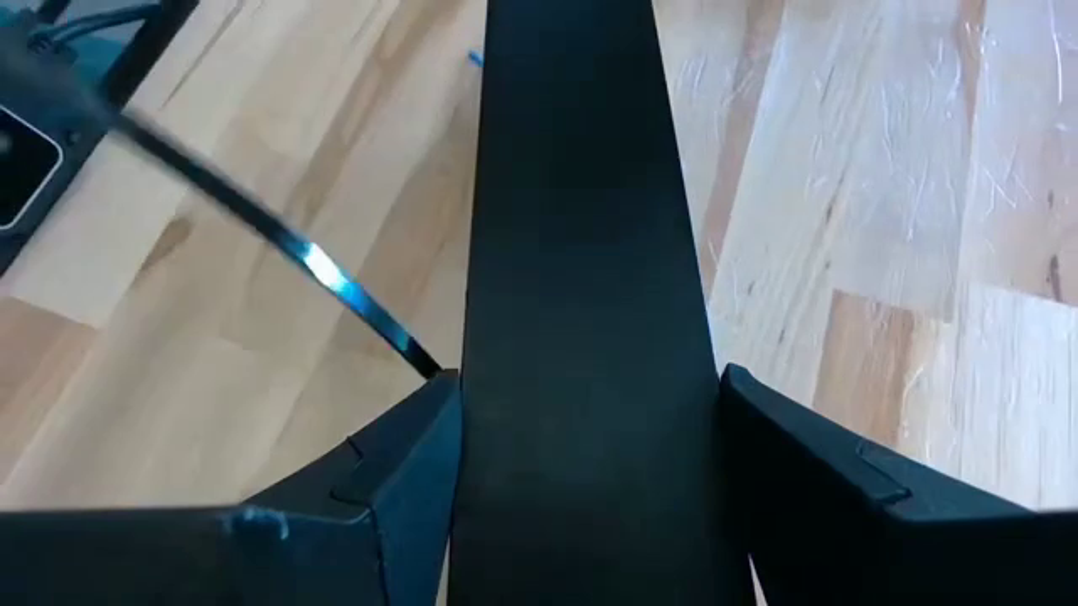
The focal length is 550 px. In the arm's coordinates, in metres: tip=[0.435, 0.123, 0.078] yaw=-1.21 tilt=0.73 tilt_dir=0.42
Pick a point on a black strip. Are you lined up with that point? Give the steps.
Black strip: pixel (590, 490)
Spot straight below the gripper: (593, 398)
Error right in the image: about -0.002 m
Error up in the image: about -0.019 m
Image right, in the arm's axes = (cos(yaw), sin(yaw)) = (cos(-1.21), sin(-1.21)) = (0.353, -0.936)
Image up, in the arm's axes = (-sin(yaw), cos(yaw)) = (0.936, 0.353)
Move = error right * image right + error up * image up = -0.002 * (0.353, -0.936) + (-0.019) * (0.936, 0.353) = (-0.018, -0.005) m
New position = tip + move = (0.435, 0.123) + (-0.018, -0.005) = (0.417, 0.118) m
Length of the move = sqrt((-0.018)^2 + (-0.005)^2) = 0.019 m
Lined up (within 0.02 m)? 0.019 < 0.02, so yes
